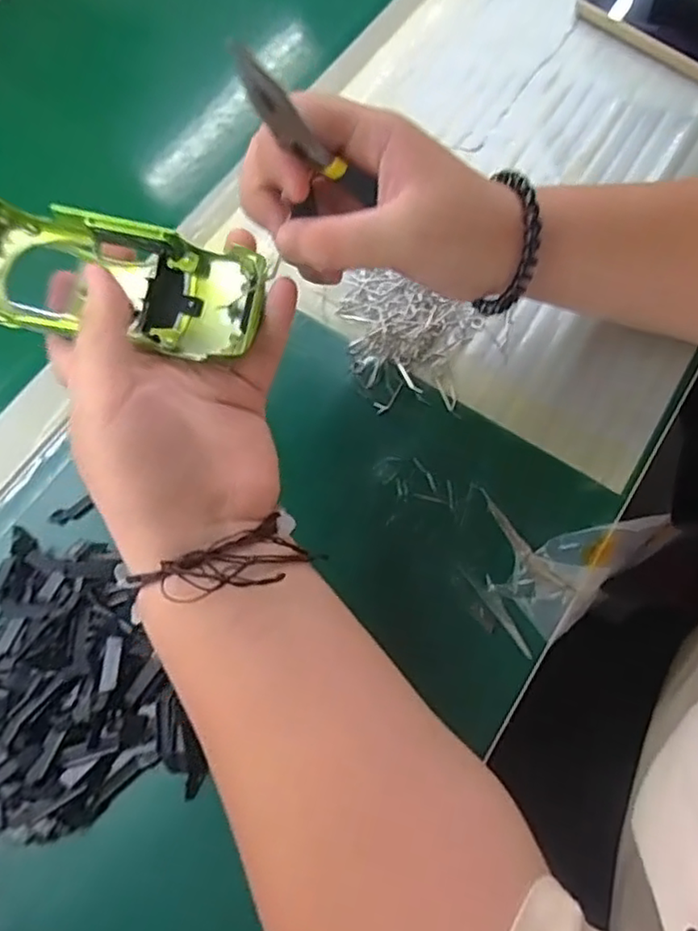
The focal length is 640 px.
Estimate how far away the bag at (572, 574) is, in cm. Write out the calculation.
Edges: (469, 583), (676, 532)
Real size ≈ 11.9 cm
Size in the image = √((676 − 469)² + (583 − 532)²) = 213 px
Depth = focal length × real size ÷ size in the image = 640 × 11.9 ÷ 213 = 35.8 cm
